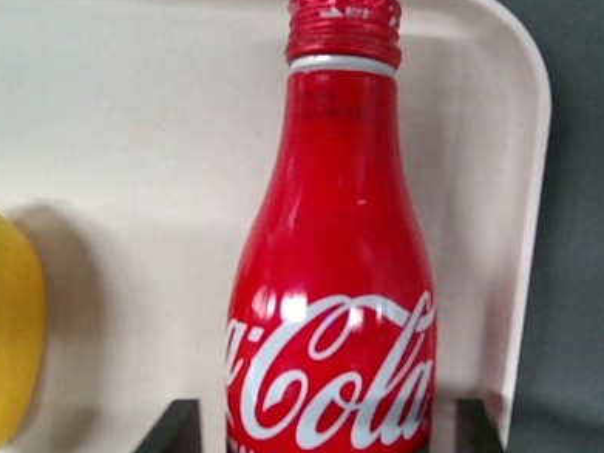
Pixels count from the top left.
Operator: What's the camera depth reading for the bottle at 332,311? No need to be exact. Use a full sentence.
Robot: The bottle at 332,311 sits 13 centimetres from the camera.
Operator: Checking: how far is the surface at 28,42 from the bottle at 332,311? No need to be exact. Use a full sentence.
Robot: Measured point to point, the surface at 28,42 and the bottle at 332,311 are 14 centimetres apart.
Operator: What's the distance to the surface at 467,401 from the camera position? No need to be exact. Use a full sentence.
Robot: The camera sees the surface at 467,401 at a depth of 14 centimetres.
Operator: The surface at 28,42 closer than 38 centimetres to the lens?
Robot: yes
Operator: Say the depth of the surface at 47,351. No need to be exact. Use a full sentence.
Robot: The surface at 47,351 lies at roughly 20 centimetres from the camera.
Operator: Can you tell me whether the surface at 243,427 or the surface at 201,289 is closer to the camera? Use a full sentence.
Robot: In this photo, of the surface at 243,427 and the surface at 201,289, the one closer to the camera is the surface at 243,427.
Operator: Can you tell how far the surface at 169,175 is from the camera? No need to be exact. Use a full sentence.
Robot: The camera sees the surface at 169,175 at a depth of 19 centimetres.
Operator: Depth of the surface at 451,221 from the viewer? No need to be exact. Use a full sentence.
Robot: The distance between the camera and the surface at 451,221 comes out to 17 centimetres.
